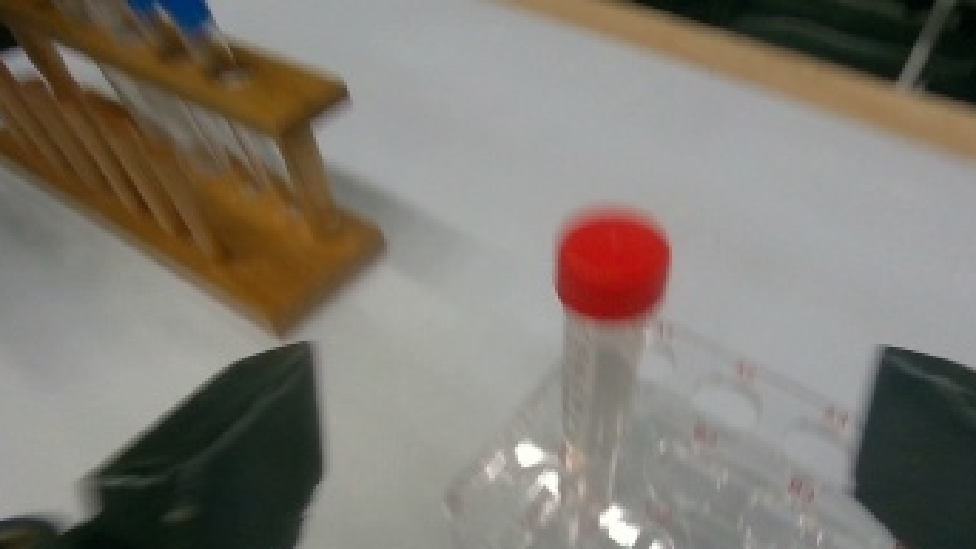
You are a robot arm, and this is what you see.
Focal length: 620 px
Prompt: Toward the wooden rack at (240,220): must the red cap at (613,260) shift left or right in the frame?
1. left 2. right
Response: 1.

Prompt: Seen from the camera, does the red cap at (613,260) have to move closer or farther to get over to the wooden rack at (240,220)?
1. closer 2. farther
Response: 2.

